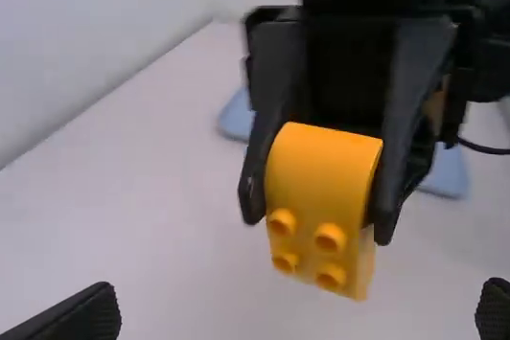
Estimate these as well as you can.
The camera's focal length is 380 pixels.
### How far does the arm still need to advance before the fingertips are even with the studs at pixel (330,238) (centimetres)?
approximately 1.4 centimetres

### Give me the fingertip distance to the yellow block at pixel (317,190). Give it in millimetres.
approximately 29 millimetres

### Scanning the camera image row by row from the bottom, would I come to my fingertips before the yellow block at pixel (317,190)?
yes

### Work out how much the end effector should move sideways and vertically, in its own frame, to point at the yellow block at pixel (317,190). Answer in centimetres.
right: 0.5 centimetres, up: 2.1 centimetres

